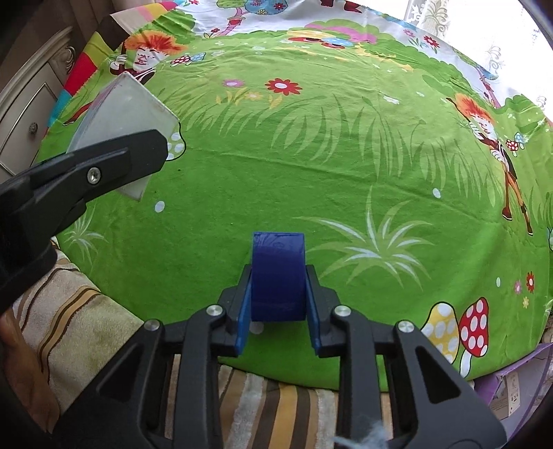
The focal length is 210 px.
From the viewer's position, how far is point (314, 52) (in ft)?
0.797

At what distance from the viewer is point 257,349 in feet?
0.362

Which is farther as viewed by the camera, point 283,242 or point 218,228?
point 218,228

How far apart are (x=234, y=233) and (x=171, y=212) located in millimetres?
53

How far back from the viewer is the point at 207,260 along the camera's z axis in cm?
13.2

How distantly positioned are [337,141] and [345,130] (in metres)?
0.018

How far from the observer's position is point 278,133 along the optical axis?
0.565 ft

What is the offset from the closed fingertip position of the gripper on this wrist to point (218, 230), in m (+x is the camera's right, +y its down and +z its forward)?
(-0.042, -0.026, 0.011)

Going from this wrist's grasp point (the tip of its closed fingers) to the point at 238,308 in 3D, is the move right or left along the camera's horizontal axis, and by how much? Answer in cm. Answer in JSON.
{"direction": "left", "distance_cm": 1.8}

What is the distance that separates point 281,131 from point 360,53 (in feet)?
0.792

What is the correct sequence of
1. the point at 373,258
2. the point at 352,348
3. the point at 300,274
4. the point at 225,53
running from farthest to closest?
the point at 225,53 > the point at 373,258 > the point at 300,274 > the point at 352,348

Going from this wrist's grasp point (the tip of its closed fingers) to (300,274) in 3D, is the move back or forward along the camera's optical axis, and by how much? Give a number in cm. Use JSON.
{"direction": "back", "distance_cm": 2.5}

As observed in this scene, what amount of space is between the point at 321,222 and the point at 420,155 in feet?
0.409

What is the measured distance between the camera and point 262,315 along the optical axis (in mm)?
100

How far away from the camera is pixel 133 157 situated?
2.57 inches

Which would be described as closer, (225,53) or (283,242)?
(283,242)

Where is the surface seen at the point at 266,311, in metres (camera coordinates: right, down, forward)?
(-0.007, 0.049, 0.100)

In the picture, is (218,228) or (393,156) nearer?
(218,228)

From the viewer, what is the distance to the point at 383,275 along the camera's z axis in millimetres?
126

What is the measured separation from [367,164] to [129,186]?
163 mm

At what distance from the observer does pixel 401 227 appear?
0.455 feet

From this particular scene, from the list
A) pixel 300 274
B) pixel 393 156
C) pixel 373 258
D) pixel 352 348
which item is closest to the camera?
pixel 352 348

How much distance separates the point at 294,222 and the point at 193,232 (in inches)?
2.76

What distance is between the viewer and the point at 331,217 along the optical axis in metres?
0.143

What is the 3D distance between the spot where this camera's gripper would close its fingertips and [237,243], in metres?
0.034

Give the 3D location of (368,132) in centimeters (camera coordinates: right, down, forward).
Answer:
(8.1, -7.6, 17.4)

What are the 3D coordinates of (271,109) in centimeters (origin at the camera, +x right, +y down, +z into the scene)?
(-0.8, -10.0, 18.5)
